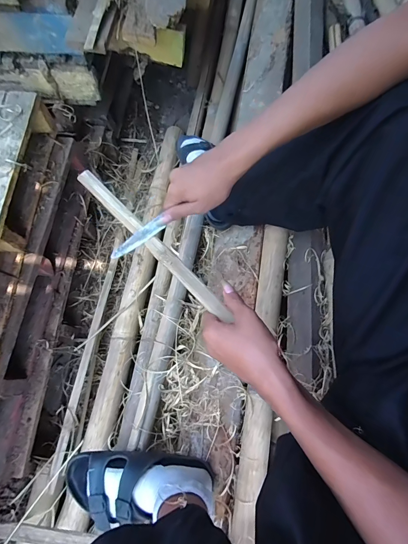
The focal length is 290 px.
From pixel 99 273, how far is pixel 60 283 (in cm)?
14.9

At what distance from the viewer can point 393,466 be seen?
274mm

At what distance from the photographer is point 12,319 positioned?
633 millimetres

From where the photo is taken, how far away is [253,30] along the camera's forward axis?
88.8 centimetres

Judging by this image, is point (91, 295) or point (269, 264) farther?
point (91, 295)

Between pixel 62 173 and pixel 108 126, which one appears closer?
pixel 62 173

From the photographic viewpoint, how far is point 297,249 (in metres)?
0.61

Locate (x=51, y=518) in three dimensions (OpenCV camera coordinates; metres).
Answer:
(-0.325, 0.526, 0.620)

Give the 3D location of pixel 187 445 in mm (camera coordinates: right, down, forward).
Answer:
(-32, 344, 580)

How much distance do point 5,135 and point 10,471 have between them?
73.8 centimetres

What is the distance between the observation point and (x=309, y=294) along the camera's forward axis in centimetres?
58.0

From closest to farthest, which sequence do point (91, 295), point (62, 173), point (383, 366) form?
point (383, 366), point (62, 173), point (91, 295)

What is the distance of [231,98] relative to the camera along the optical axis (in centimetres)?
84.6

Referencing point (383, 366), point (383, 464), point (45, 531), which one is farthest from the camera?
point (45, 531)

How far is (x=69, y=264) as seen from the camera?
0.81m

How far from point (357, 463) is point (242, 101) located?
33.28 inches

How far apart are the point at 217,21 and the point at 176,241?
2.555ft

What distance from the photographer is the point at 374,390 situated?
14.24 inches

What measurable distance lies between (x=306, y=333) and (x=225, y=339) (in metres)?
0.29

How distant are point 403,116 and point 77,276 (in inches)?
33.34

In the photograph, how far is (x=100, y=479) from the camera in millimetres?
505

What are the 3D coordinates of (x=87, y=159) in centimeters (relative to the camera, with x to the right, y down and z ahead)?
(-35.0, -33.6, 88.2)

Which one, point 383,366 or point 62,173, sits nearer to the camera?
point 383,366
